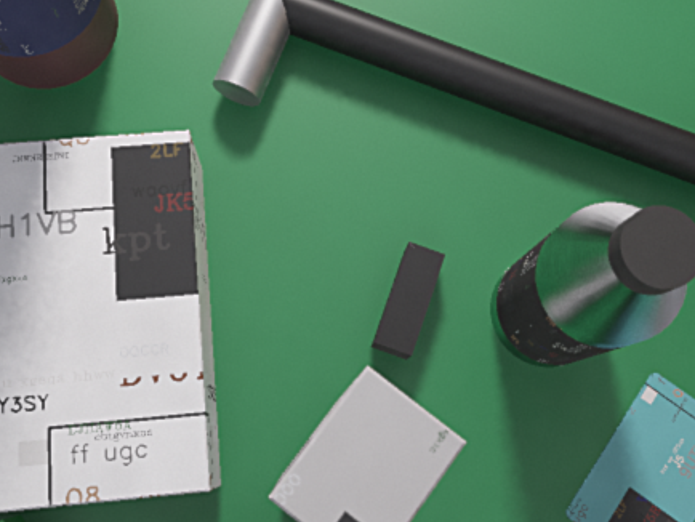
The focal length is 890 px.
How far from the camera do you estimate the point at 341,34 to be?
459 mm

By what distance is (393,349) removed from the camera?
16.98 inches

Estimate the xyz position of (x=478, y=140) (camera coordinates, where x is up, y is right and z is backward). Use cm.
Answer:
(6.5, 7.0, -47.5)

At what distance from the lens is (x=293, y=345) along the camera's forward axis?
0.448 metres

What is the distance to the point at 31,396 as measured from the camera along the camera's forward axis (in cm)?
37.9

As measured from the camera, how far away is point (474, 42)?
0.487m

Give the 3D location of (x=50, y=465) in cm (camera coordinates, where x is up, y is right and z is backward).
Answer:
(-8.5, -12.4, -37.4)

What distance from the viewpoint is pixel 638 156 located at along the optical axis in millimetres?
459

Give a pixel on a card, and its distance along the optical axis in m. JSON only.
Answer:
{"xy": [654, 476], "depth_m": 0.443}

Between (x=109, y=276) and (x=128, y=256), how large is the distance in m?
0.012

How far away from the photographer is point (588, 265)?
0.334 metres

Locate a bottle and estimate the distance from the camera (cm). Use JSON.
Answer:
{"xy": [596, 284], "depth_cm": 33.3}

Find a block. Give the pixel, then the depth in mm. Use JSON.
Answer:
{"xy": [409, 301], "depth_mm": 433}

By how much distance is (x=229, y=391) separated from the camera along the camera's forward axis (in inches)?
17.37

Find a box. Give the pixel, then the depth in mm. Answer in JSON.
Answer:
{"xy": [367, 471], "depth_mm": 248}

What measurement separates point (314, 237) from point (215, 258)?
0.171 ft

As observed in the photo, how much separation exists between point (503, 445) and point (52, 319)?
0.733 ft
